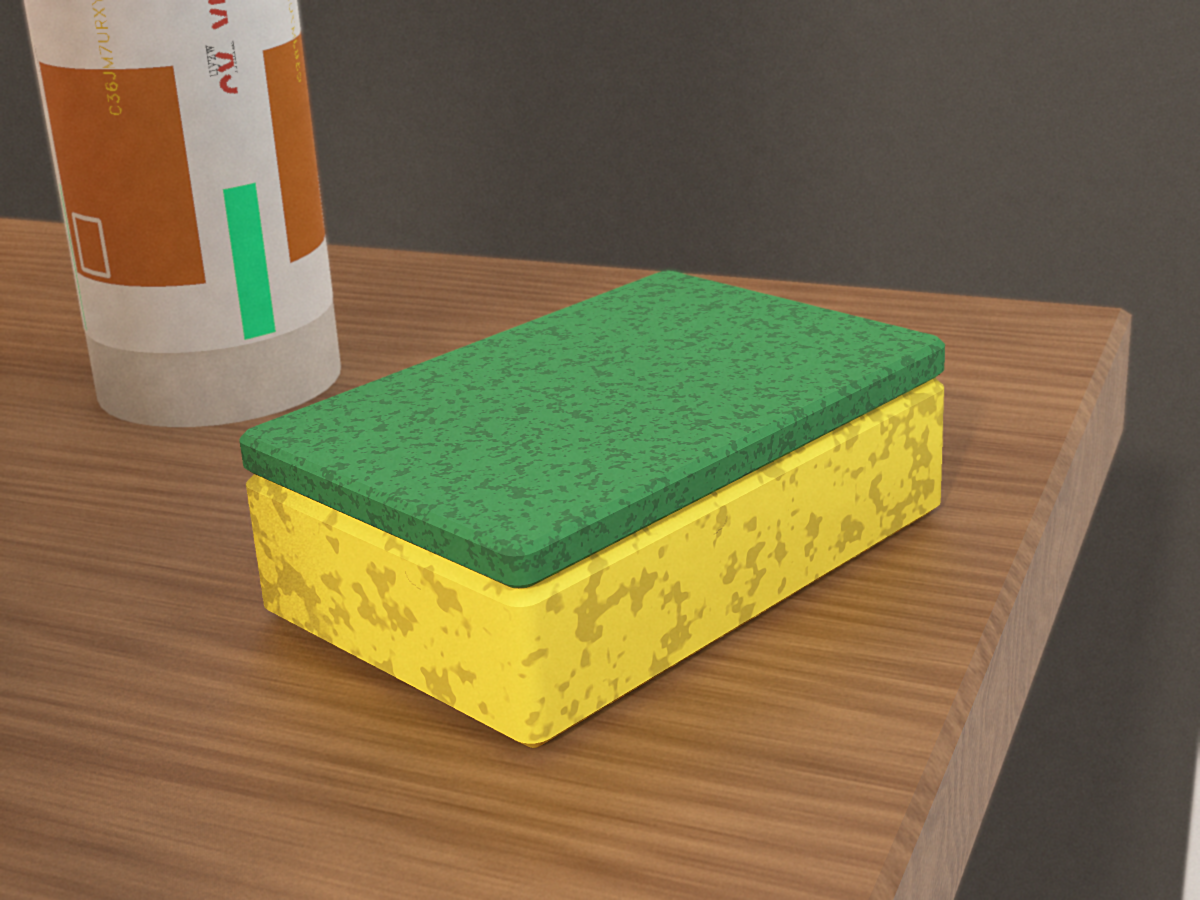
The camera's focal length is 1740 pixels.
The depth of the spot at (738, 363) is twenty-six centimetres.
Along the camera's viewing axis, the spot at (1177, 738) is sixty-eight centimetres out.
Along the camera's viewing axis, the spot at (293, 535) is twenty-five centimetres out.
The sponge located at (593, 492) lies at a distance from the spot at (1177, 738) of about fifty-two centimetres.
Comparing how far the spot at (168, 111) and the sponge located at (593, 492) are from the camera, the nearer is the sponge located at (593, 492).
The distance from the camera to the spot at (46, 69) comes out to thirty-one centimetres.
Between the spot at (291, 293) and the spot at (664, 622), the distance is thirteen centimetres.
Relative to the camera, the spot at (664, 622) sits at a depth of twenty-three centimetres.
